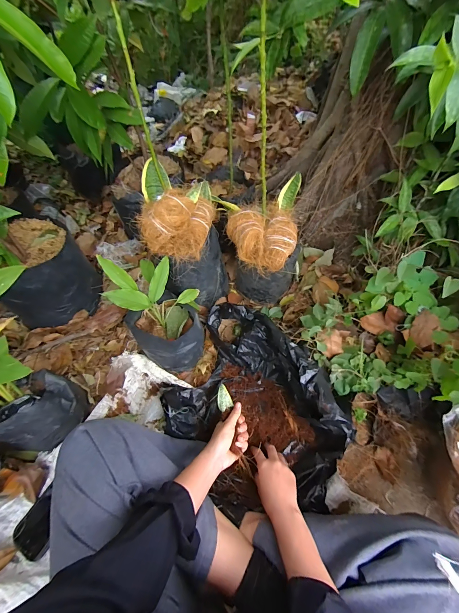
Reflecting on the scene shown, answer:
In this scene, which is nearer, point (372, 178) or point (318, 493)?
point (318, 493)

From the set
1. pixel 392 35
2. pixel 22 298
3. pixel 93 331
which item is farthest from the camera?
pixel 93 331

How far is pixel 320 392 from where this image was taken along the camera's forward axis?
1.824 ft

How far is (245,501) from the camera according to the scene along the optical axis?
529 mm

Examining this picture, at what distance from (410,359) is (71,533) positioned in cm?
66.2

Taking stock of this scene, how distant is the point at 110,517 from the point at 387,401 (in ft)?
1.923

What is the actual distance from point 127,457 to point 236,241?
485 mm

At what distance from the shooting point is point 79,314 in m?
0.802

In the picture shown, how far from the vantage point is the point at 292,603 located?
1.133ft

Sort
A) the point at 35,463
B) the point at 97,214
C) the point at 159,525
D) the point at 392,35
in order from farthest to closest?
the point at 97,214
the point at 35,463
the point at 392,35
the point at 159,525

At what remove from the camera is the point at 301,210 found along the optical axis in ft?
2.751

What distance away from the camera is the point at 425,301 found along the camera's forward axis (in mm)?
581

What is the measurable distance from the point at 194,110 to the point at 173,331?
3.731 feet

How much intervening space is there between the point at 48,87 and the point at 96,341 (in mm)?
702

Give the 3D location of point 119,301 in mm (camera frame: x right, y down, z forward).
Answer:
(-232, -10, 573)

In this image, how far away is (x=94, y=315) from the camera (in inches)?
32.34

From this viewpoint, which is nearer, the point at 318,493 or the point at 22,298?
the point at 318,493

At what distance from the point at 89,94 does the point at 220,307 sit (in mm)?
645

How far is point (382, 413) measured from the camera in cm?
61.8

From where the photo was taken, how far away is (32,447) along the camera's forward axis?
0.591 metres

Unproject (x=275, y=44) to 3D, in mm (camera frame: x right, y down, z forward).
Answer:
(77, -440, 455)

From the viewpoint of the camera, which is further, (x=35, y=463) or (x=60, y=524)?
(x=35, y=463)

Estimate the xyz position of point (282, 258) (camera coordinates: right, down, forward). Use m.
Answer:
(0.123, -0.111, 0.626)
